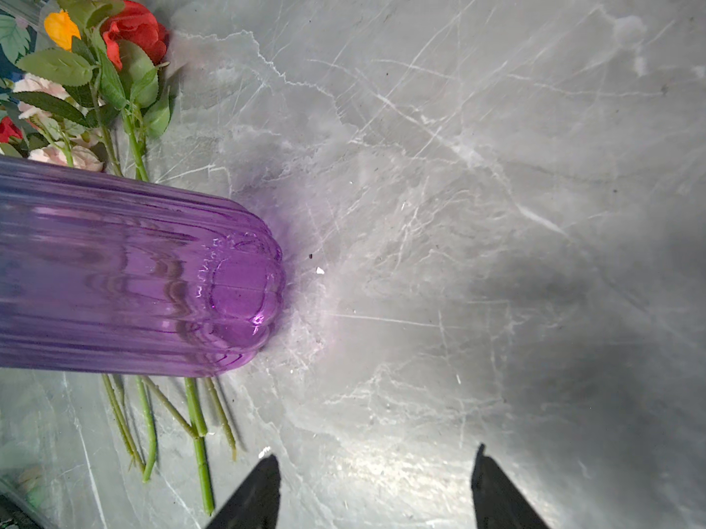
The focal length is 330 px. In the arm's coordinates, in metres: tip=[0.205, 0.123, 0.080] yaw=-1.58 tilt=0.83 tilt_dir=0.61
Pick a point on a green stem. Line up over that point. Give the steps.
Green stem: pixel (142, 394)
Going straight down, the gripper lands at: (449, 424)
Offset right in the picture ≈ -0.271 m
Offset up in the picture ≈ -0.002 m
Picture right, in the arm's axes = (cos(yaw), sin(yaw)) = (cos(-1.58), sin(-1.58)) = (-0.009, -1.000)
Picture up, in the arm's axes = (-sin(yaw), cos(yaw)) = (1.000, -0.009)
Move = offset right × picture right + offset up × picture up = -0.271 × (-0.009, -1.000) + (-0.002) × (1.000, -0.009) = (0.000, 0.271) m
Target = tip + move = (0.205, 0.123) + (0.000, 0.271) = (0.205, 0.394) m
Length of the move = √(0.000² + 0.271²) = 0.271 m
Lined up to begin with (within 0.02 m)? 0.271 ≥ 0.02, so no
